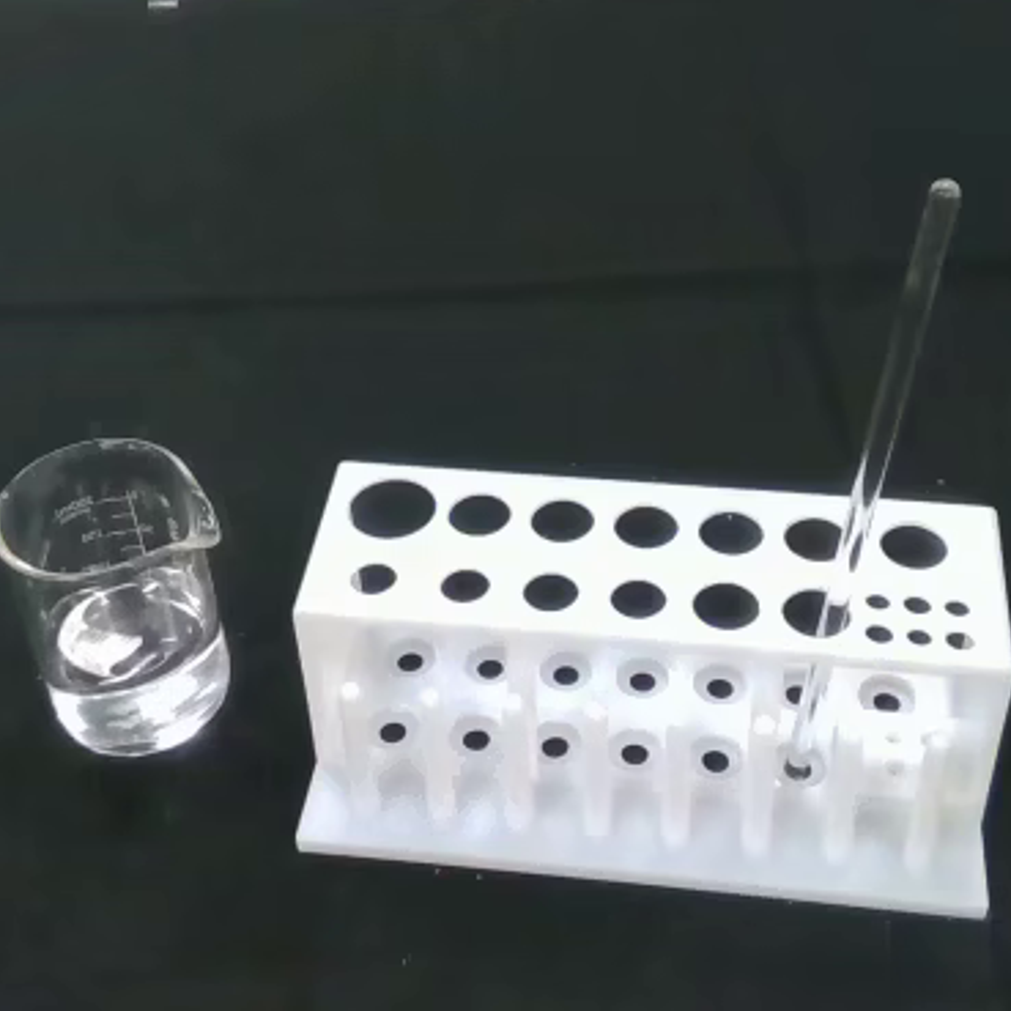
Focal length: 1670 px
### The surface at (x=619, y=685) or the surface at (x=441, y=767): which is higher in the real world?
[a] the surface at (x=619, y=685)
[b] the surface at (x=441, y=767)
[a] the surface at (x=619, y=685)

